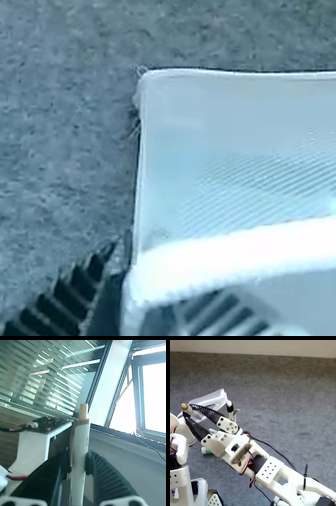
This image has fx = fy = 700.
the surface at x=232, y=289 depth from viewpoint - 11.2 centimeters
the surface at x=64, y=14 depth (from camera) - 32.0 centimeters
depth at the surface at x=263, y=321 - 10.5 centimeters
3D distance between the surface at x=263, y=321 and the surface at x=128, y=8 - 24.6 centimeters
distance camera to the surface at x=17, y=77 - 30.1 centimeters
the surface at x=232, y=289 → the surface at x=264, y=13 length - 25.2 centimeters
